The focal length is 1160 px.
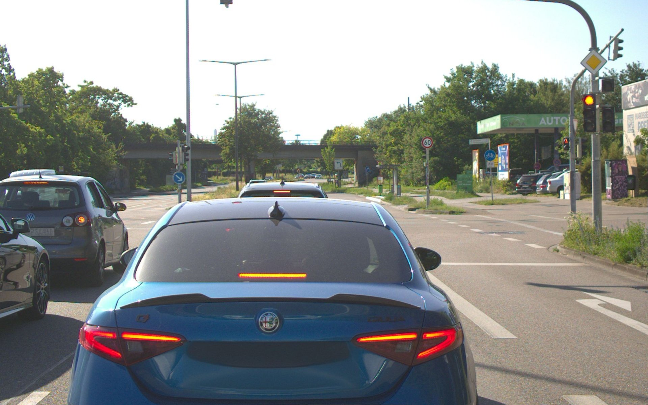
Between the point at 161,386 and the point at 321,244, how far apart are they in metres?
1.00

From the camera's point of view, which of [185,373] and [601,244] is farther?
[601,244]

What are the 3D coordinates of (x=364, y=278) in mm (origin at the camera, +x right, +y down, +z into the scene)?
(188, 350, 5099)

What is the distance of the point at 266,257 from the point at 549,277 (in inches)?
573

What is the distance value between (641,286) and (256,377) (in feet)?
45.0

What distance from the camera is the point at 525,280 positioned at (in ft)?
59.0

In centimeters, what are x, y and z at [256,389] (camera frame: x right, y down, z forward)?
(-26, 75, 458)

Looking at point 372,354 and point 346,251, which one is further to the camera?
point 346,251

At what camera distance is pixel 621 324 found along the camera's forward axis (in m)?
12.6

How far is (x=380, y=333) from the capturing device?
15.0 feet

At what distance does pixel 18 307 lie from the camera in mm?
11770

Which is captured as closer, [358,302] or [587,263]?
[358,302]

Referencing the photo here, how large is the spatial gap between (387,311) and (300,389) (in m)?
0.46

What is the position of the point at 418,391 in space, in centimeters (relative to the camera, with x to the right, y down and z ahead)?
(39, 77, 465)

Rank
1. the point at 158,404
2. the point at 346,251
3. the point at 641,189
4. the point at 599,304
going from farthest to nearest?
the point at 641,189 → the point at 599,304 → the point at 346,251 → the point at 158,404

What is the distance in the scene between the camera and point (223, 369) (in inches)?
183

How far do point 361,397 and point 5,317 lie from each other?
27.1 feet

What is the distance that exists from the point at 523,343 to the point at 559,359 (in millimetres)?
1005

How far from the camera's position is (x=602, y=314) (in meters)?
13.5

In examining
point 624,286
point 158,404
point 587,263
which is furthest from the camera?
point 587,263

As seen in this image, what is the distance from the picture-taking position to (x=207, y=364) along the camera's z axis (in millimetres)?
4399

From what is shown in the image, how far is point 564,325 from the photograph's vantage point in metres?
12.5

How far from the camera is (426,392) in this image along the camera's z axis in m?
4.60
